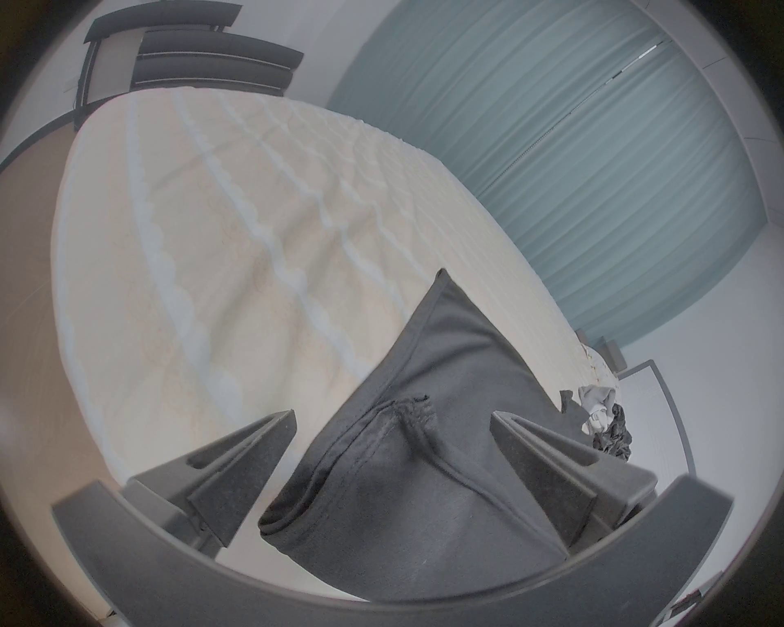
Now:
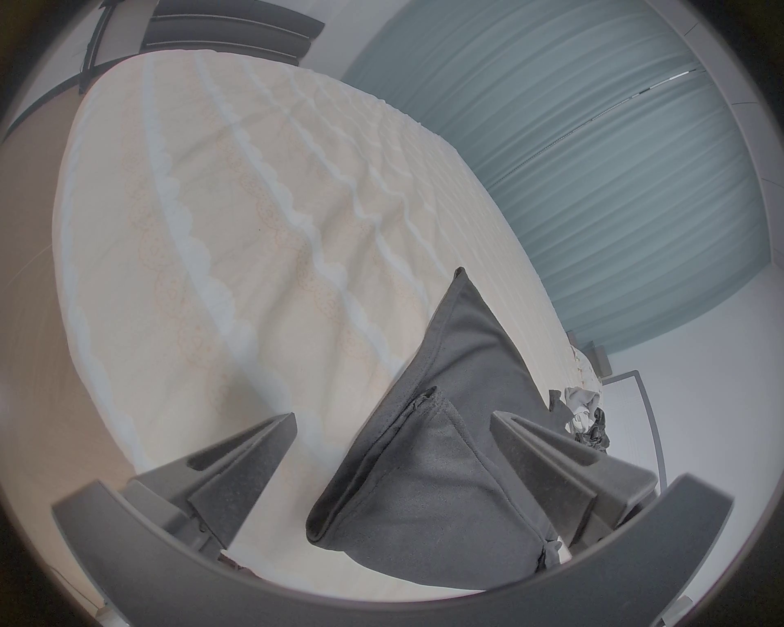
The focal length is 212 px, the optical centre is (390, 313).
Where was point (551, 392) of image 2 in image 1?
[563, 393]
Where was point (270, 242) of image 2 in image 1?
[231, 252]
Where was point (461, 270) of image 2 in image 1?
[442, 271]
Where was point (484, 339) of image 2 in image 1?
[474, 339]
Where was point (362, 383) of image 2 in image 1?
[321, 385]
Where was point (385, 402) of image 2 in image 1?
[347, 406]
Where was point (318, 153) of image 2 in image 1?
[287, 171]
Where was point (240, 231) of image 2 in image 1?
[204, 244]
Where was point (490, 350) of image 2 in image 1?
[483, 350]
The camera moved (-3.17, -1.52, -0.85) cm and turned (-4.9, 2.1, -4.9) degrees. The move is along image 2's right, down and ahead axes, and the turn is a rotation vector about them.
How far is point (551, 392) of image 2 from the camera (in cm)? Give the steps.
Match in image 1: (563, 393)
Lens distortion: too large to triangulate
Depth ≈ 42.9 cm
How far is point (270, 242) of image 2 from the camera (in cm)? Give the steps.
Match in image 1: (231, 252)
Lens distortion: too large to triangulate
Depth ≈ 12.2 cm
